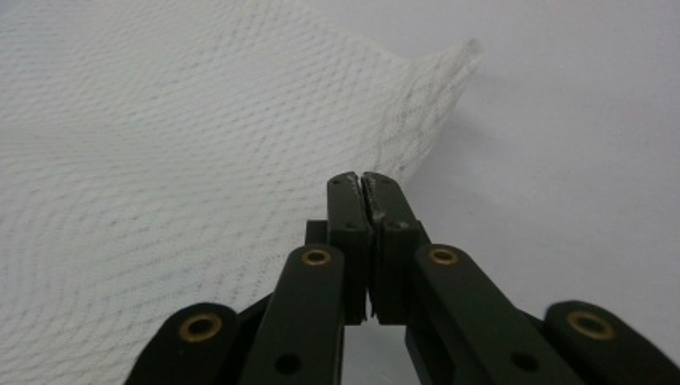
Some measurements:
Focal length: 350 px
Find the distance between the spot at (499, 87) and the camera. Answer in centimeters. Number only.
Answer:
15.8
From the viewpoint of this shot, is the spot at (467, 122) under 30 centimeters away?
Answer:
Yes.
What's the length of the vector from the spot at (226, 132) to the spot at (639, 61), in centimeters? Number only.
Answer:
18.7
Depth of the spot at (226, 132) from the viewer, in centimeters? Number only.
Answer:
16.6
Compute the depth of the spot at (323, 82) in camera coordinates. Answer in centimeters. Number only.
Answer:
16.8
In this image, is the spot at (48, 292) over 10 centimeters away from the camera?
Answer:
Yes.
